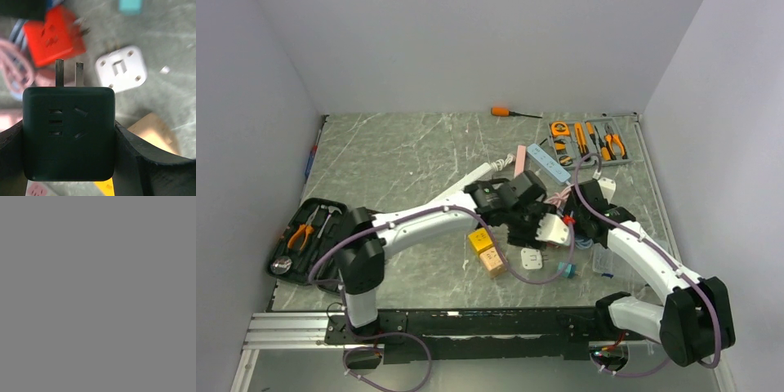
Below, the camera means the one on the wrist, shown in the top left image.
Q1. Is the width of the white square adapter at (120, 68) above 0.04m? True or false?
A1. True

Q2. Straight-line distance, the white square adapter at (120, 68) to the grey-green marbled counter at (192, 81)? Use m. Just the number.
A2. 0.099

